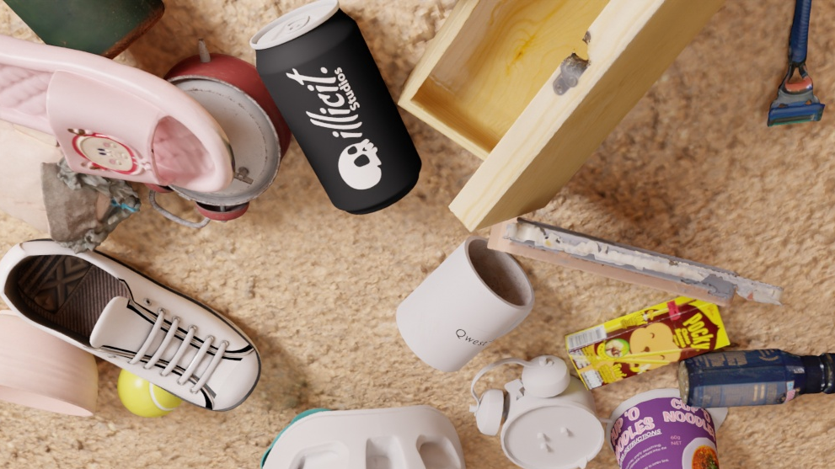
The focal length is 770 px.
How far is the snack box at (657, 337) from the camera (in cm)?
76.0
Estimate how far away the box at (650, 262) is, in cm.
63.5
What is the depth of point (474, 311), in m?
0.67
